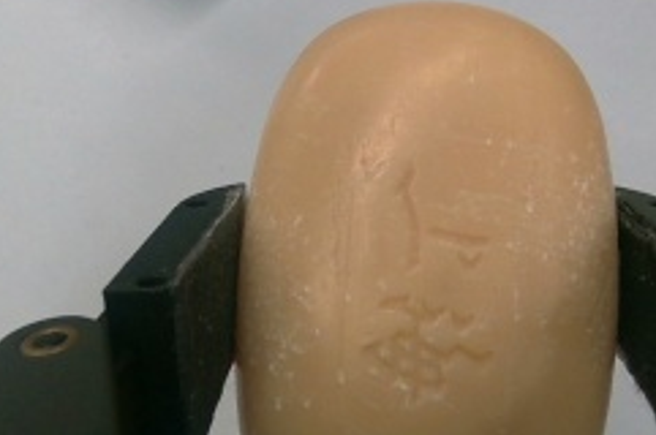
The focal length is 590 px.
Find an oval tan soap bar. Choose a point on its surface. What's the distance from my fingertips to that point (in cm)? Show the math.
Where the fingertips would meet: at (410, 216), depth ≈ 10.8 cm
Oval tan soap bar: at (428, 262), depth ≈ 8.2 cm
Forward = object depth − fingertip depth = 8.2 − 10.8 = -2.6 cm
Right of the fingertips ≈ 0.1 cm
Down from the fingertips ≈ 0.7 cm
Straight-line distance = √(forward² + right² + down²) = √((-2.6)² + 0.1² + 0.7²) = 2.7 cm
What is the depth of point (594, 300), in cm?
8.9
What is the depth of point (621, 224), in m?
0.097
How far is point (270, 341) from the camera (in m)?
0.086
